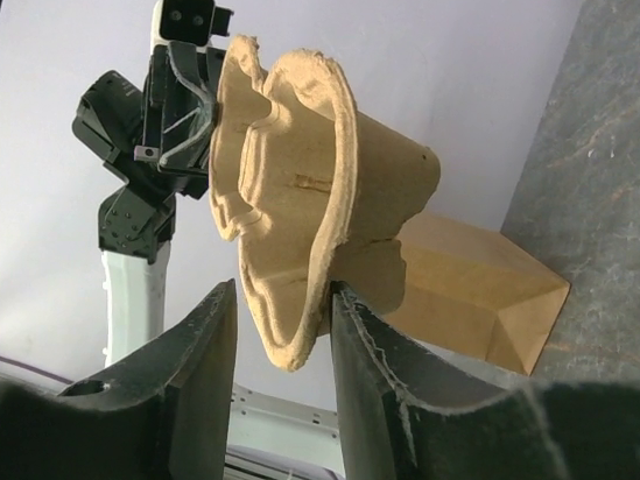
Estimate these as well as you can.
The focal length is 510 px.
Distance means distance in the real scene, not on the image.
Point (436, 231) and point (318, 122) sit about 19 inches from each other.
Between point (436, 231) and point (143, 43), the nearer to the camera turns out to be point (436, 231).
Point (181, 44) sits 15 inches from the camera.
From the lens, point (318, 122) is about 8 inches away.
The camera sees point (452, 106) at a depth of 34 inches.
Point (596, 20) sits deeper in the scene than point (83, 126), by 11 inches.
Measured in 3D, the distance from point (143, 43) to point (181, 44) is 22 inches.
